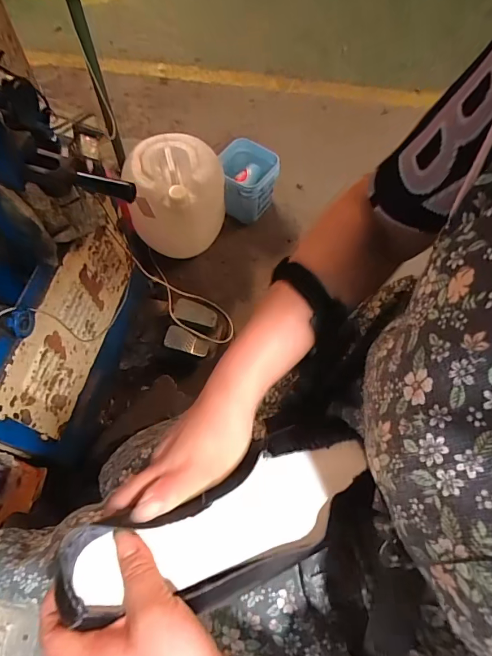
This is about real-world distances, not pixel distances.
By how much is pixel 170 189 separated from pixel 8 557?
3.715 ft

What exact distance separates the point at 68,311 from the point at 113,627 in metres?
0.775

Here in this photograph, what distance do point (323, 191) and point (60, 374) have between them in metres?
1.377

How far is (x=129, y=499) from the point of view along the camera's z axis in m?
0.305

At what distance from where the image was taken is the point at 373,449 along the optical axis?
25.5 centimetres

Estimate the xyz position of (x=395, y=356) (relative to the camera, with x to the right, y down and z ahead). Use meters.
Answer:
(0.092, 0.018, 0.248)

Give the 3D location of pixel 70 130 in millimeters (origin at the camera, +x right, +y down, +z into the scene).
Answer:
(-346, -386, 816)

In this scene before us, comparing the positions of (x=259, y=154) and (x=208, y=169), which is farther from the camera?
(x=259, y=154)

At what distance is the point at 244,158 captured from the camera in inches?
62.98

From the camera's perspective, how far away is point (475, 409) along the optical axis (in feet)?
0.620

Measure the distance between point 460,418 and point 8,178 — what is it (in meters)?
0.609

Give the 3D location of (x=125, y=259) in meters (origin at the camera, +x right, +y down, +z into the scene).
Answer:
(-0.343, -0.192, 1.156)

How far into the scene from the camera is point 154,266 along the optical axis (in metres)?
1.484

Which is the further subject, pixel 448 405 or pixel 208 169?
pixel 208 169

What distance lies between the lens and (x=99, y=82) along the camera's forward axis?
1.281m

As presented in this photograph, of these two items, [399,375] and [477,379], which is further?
[399,375]

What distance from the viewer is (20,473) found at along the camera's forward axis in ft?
2.808

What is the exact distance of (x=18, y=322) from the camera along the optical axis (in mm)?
712

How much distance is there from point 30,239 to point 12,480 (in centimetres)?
50.5

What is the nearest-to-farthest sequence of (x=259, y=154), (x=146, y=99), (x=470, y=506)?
(x=470, y=506) → (x=259, y=154) → (x=146, y=99)

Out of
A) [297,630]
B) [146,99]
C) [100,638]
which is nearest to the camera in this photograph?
[100,638]

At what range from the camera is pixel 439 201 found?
28.3 cm

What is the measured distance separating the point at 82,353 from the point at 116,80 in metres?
1.421
